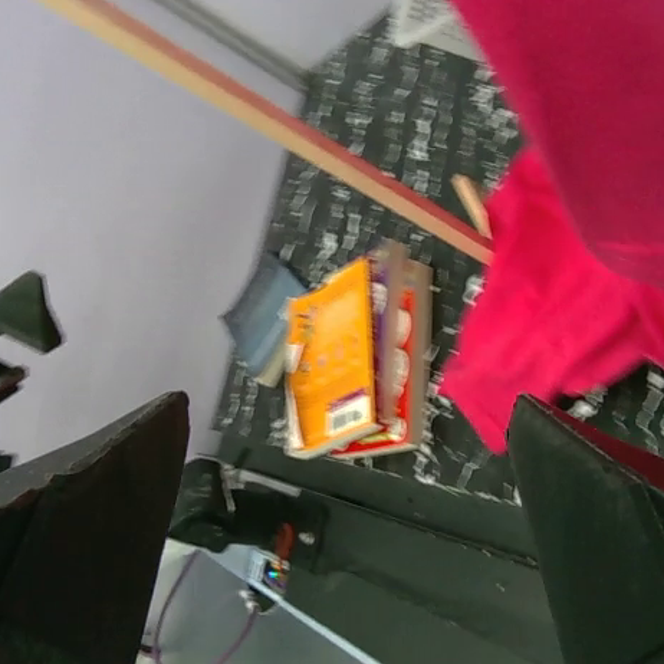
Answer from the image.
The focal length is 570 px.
If air were blown at the wooden bar at 178,65 from the photo's middle outward, which way would the wooden bar at 178,65 be pushed, right or left?

Left.

Would rotating the camera to the left push the red cloth at 555,325 further from the centre of view?

Yes.

Should someone behind the camera, looking the same way, grab the wooden bar at 178,65 with their left or right hand to avoid reaching across their body?

Left.

Stitching this image onto the left end of a panorama, would the red cloth at 555,325 sit nearer the stitch line than the far edge?

Yes.

